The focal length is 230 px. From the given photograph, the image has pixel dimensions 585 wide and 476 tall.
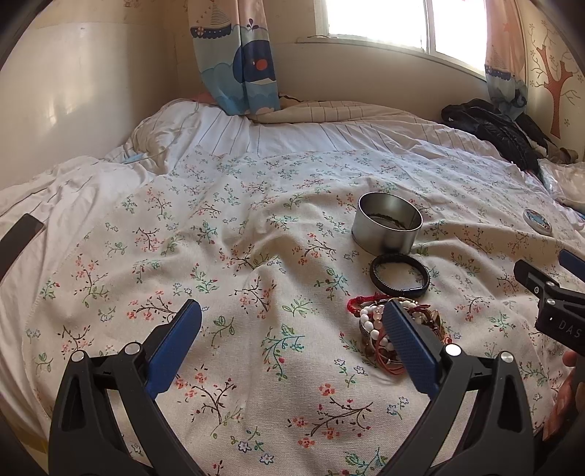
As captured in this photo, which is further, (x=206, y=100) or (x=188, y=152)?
(x=206, y=100)

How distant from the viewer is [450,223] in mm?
298

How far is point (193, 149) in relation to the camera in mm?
576

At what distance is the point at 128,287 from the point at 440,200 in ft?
1.66

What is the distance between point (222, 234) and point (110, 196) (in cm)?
21.6

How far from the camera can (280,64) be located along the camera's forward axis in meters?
0.88

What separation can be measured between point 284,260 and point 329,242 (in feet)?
0.21

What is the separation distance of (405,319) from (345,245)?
8.60 inches

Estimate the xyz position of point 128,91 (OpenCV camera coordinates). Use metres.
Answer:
(-0.655, -0.593, 0.584)

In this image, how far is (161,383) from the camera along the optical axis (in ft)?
0.20

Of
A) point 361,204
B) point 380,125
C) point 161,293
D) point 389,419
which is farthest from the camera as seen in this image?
point 380,125

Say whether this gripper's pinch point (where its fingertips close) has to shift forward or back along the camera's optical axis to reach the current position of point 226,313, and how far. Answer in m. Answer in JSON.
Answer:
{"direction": "forward", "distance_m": 0.073}

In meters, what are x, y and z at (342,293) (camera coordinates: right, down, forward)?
(0.056, 0.059, 0.233)

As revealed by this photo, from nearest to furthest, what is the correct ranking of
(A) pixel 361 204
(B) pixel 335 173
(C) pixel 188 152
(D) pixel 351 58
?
(A) pixel 361 204 < (B) pixel 335 173 < (C) pixel 188 152 < (D) pixel 351 58

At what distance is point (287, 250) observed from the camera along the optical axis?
0.930 ft

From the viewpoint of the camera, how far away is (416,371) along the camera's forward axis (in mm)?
66

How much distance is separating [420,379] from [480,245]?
342 mm

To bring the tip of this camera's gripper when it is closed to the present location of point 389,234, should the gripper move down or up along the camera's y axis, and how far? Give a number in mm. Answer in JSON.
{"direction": "up", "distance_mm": 40}

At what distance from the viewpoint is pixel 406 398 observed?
130mm

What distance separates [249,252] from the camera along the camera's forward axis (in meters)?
0.31

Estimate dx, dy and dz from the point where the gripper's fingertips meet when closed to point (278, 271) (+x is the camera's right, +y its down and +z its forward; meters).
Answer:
(-0.014, 0.003, 0.124)

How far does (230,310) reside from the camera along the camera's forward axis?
0.683ft

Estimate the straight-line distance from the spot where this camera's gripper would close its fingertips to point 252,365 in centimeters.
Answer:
9.1

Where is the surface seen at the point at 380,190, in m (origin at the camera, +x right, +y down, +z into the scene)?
(0.167, -0.088, 0.390)

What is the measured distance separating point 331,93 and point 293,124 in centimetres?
33.2

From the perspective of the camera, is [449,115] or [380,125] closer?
[380,125]

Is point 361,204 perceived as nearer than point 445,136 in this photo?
Yes
